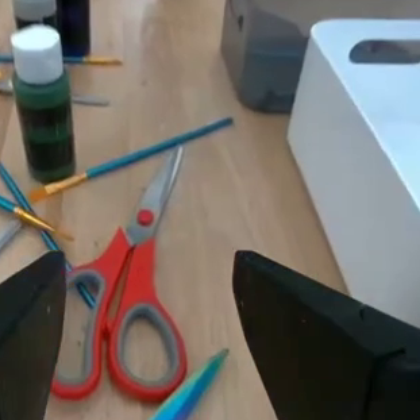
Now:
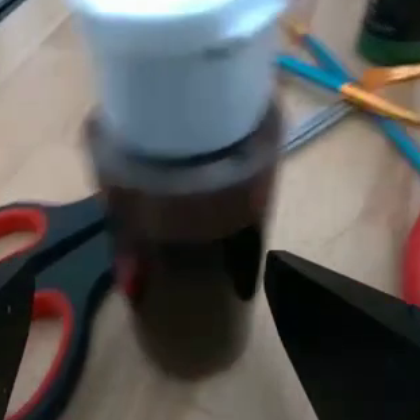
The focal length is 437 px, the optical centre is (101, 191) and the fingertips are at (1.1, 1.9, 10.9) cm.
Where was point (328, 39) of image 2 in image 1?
[10, 165]
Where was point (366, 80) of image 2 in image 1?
[33, 196]
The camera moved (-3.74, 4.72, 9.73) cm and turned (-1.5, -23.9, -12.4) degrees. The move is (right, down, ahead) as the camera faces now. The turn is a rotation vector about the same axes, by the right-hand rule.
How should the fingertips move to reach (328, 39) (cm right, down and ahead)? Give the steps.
Match in image 1: (10, 165)
Lens distortion: small
Without the rotation = (10, 165) rotated by (1.5, 23.9, 12.4) degrees = (203, 154)
Shift in x = 203 - 328 = -125 px
Pixels from centre = 203 - 101 = 102 px
Depth = (focal length * move right - pixels from centre * move ahead) / shift = (437 * (-3.74) - 102 * 9.73) / (-125) = (-1634.38 - 992.46) / (-125) = -2626.84 / (-125) = 21.0 cm
Right of the camera = (x - centre x) * depth / focal length = (328 - 101) * 21.0 / 437 = 10.9 cm
Down from the camera = (y - centre y) * depth / focal length = (39 - 191) * 21.0 / 437 = -7.3 cm
Offset = (right, down, depth) - fingertips = (10.9, -7.3, 21.0) - (1.1, 1.9, 10.9) = (9.8, -9.2, 10.1) cm
If I closed now, would that point be between the fingertips? no
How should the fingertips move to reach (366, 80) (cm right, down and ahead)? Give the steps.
Match in image 1: (33, 196)
Lens distortion: small
Without the rotation = (33, 196) rotated by (1.5, 23.9, 12.4) degrees = (219, 190)
Shift in x = 219 - 366 = -147 px
Pixels from centre = 219 - 101 = 118 px
Depth = (focal length * move right - pixels from centre * move ahead) / shift = (437 * (-3.74) - 118 * 9.73) / (-147) = (-1634.38 - 1148.14) / (-147) = -2782.52 / (-147) = 18.9 cm
Right of the camera: about 11.6 cm
Down from the camera: about -4.9 cm
Offset = (right, down, depth) - fingertips = (11.6, -4.9, 18.9) - (1.1, 1.9, 10.9) = (10.5, -6.8, 8.0) cm
If I closed now, would that point be between the fingertips? no
